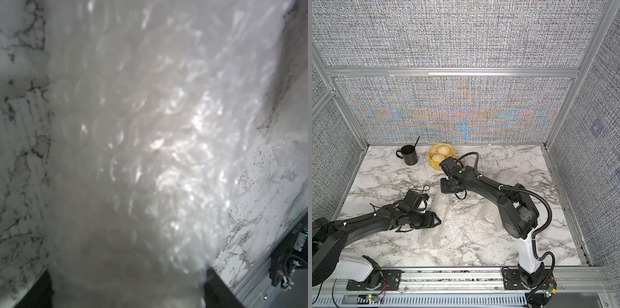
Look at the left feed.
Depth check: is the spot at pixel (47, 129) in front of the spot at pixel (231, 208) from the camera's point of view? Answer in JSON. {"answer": true}
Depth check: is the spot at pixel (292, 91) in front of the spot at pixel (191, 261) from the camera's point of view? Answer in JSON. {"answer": false}
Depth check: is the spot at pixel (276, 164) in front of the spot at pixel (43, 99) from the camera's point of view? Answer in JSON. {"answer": false}
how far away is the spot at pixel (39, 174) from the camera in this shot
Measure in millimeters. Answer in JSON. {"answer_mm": 74}
